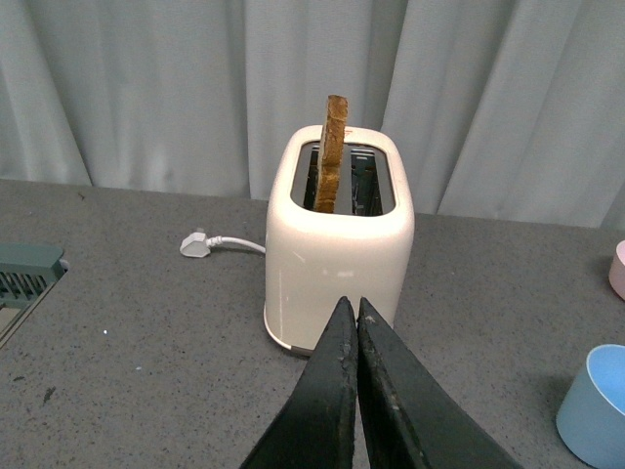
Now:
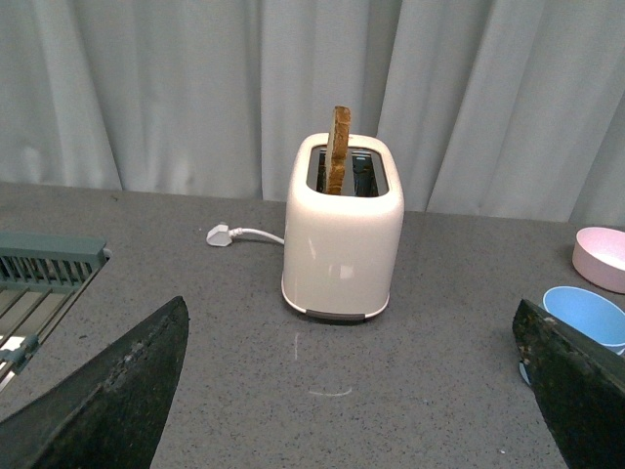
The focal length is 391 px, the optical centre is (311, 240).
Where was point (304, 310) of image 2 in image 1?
[289, 346]
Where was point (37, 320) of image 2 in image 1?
out of view
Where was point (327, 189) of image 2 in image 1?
[317, 203]
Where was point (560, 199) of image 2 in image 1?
[592, 202]
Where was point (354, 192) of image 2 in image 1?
[351, 205]
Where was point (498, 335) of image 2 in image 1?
[524, 378]
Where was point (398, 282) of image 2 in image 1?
[404, 305]
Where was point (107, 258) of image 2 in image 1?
[65, 270]
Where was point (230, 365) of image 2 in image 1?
[196, 419]
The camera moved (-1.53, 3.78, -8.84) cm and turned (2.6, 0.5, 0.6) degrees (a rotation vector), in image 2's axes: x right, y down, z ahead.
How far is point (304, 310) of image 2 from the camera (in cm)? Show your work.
In image 1: (289, 346)
Lens distortion: small
Without the rotation = (289, 346) rotated by (-2.6, -0.5, -0.6) degrees = (286, 366)
Shift in y = 366 - 310 = 56 px
Pixels from centre = 366 - 240 = 126 px
Depth = (focal length * move down - pixels from centre * move ahead) / shift = (391 * 3.78 - 126 * (-8.84)) / 56 = (1477.98 - (-1113.84)) / 56 = 2591.82 / 56 = 46.3 cm
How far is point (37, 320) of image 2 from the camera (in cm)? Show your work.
In image 1: out of view, so can't triangulate
Depth by eye ≈ 53.4 cm
